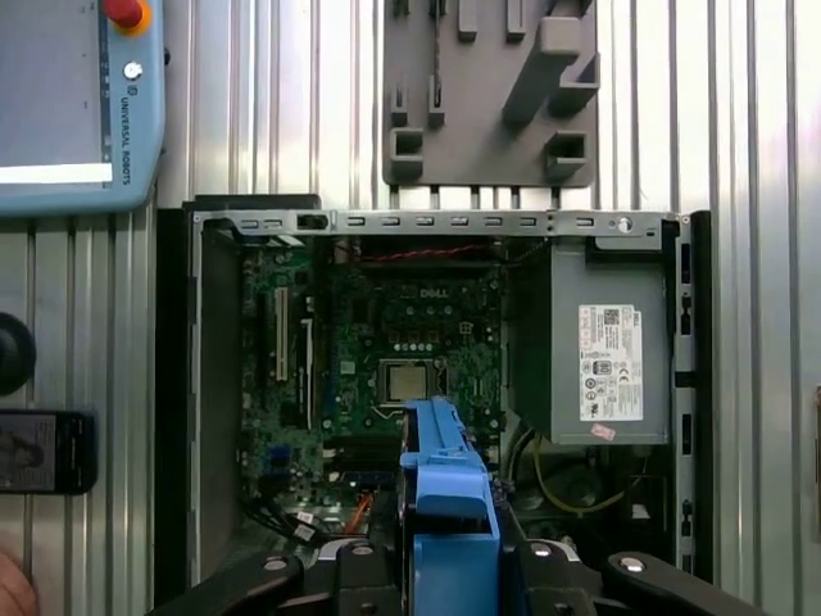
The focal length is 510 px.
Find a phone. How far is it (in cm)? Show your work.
Position in the image: (46, 445)
Opposite edges: (48, 412), (48, 493)
Apparent size = 493 − 412 = 81 px
True size ≈ 7.7 cm
Depth = focal length × true size ÷ apparent size = 510 × 7.7 ÷ 81 = 48.5 cm
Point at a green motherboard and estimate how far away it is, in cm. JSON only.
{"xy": [349, 339], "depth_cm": 47.9}
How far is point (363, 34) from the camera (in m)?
0.499
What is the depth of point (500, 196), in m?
0.497
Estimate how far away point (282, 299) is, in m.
0.467
